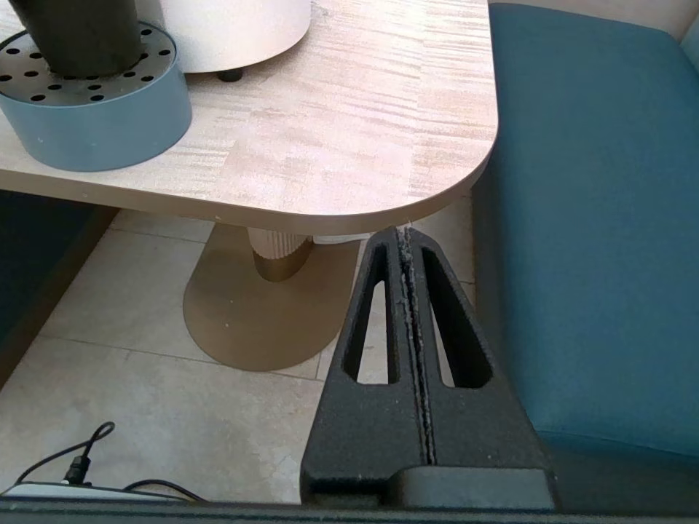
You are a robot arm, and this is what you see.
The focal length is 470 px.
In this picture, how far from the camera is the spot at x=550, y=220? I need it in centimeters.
68.7
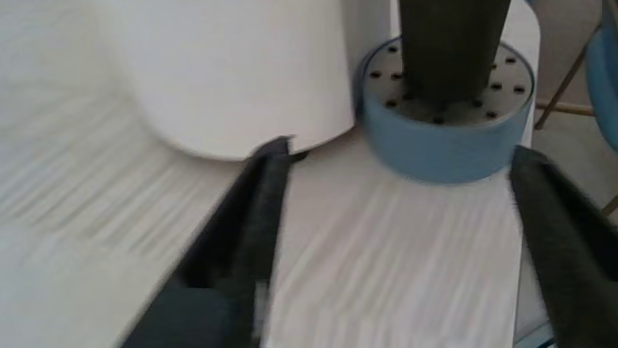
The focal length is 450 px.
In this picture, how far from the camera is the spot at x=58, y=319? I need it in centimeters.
28.7
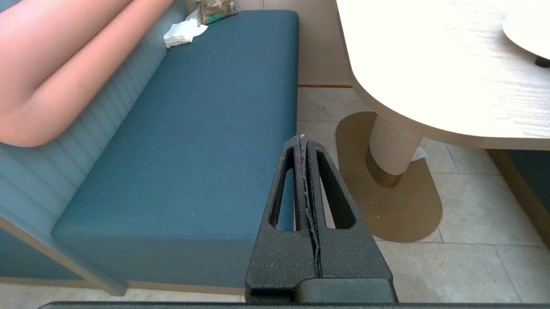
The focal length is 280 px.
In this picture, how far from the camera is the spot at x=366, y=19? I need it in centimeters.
54.5
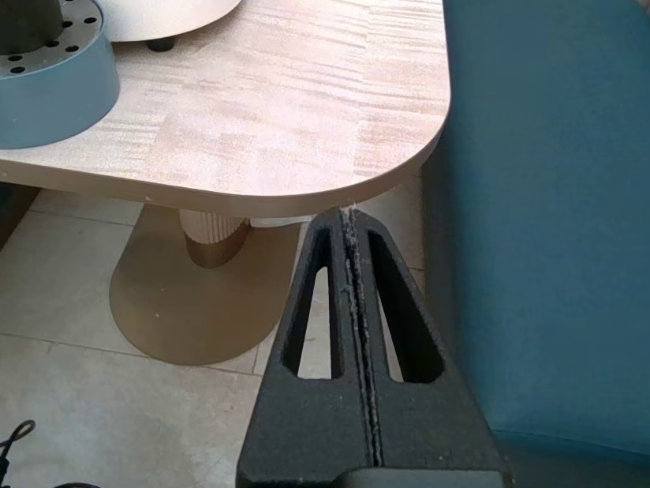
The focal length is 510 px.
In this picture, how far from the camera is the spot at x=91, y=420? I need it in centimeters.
85.6
